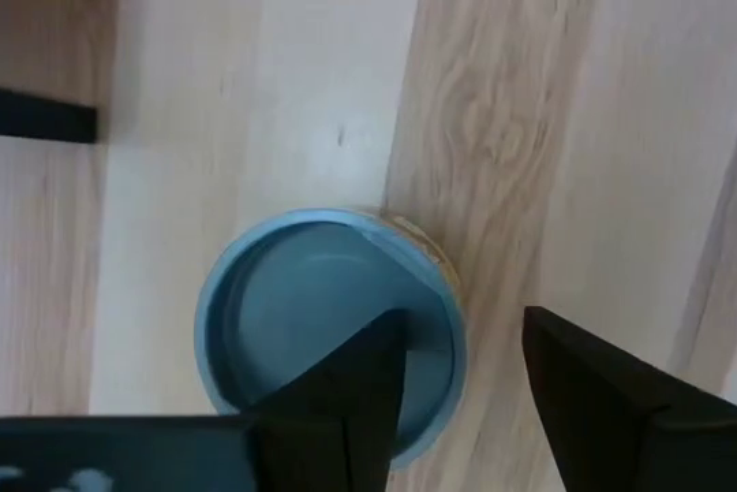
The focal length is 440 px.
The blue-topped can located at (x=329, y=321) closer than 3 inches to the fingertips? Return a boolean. True
